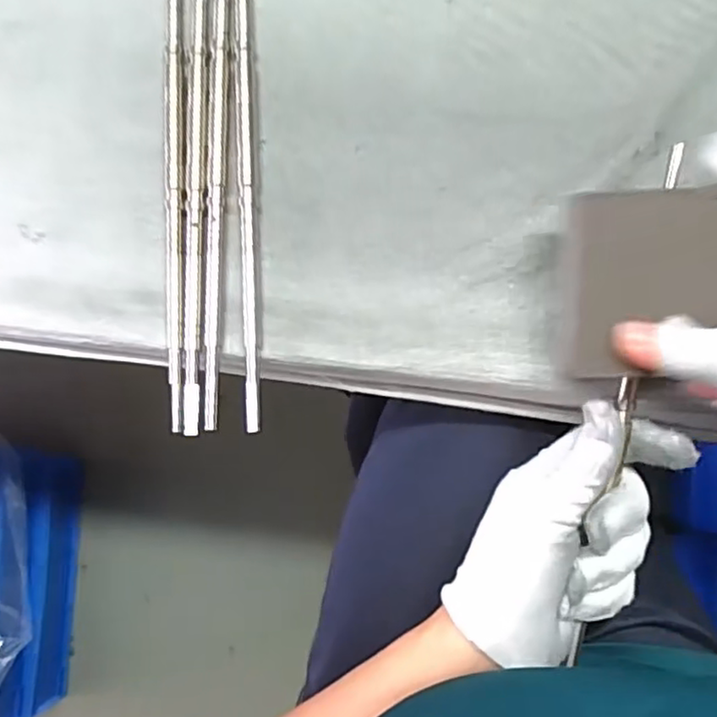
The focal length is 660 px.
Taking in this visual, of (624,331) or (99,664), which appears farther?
(99,664)

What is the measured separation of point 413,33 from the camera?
328mm

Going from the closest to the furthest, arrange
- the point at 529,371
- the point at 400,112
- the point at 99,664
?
the point at 529,371 < the point at 400,112 < the point at 99,664

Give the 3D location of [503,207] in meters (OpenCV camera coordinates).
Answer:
(0.066, -0.066, 0.305)

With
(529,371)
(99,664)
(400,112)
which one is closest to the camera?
(529,371)

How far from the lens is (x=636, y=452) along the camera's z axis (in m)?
0.283

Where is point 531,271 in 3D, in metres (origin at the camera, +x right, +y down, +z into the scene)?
(0.077, -0.037, 0.298)

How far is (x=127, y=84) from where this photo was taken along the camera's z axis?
337mm

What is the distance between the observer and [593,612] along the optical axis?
0.280m

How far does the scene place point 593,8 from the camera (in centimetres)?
32.0

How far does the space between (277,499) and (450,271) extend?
0.866m

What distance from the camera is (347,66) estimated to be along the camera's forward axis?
1.083 ft

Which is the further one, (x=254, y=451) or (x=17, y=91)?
(x=254, y=451)

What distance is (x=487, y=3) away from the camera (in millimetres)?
326

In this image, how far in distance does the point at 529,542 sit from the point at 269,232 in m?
0.182

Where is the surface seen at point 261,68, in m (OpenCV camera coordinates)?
(-0.044, -0.134, 0.333)

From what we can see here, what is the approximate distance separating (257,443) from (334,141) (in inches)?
32.54

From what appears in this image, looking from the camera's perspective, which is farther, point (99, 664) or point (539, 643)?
point (99, 664)

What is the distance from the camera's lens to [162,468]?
42.57 inches

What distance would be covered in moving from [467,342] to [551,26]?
0.151 m

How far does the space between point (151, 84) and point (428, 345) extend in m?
0.180

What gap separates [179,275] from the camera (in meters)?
0.313

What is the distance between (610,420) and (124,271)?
0.230 meters
